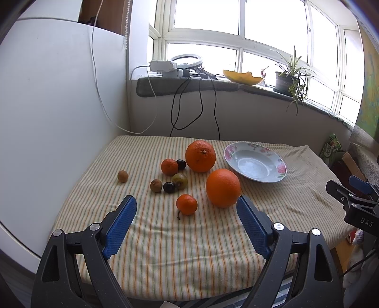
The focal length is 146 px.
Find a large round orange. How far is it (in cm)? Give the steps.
Pixel: (200, 156)
Endpoints: (188, 165), (213, 148)
Size in pixels = √((213 − 188)² + (165 − 148)²) = 30 px
Actual size ≈ 7.0 cm
Distance from the camera = focal length × actual size ÷ size in pixels = 146 × 7.0 ÷ 30 = 34.1 cm
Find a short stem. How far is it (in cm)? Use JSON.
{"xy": [178, 215], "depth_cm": 24.4}
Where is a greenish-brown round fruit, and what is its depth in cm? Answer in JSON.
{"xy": [180, 180], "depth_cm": 29.0}
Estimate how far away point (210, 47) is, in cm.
102.7
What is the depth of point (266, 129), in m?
0.622
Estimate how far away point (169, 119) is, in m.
0.600
